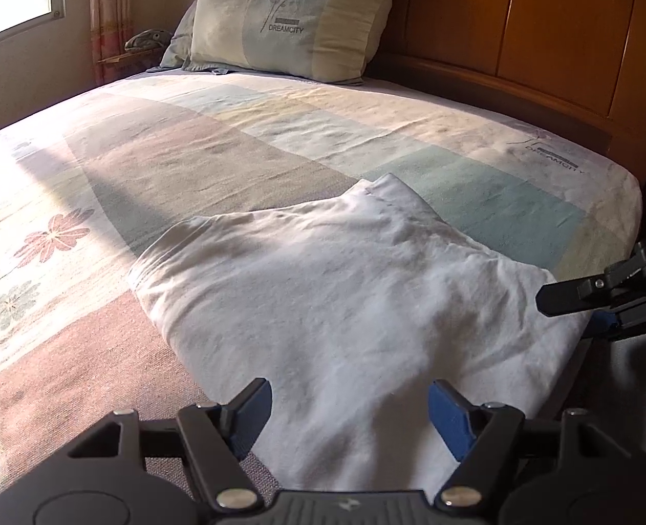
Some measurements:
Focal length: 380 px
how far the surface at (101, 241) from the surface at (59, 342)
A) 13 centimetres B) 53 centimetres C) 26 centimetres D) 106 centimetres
A
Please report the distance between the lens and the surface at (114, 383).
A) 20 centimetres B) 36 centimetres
A
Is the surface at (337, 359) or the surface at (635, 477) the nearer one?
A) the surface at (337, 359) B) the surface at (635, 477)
B
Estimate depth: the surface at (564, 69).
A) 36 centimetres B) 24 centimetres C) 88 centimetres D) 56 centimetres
D
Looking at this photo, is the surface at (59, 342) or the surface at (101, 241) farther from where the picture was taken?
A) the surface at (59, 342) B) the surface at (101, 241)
B
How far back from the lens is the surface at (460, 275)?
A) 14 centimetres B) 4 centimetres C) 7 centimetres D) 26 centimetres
D
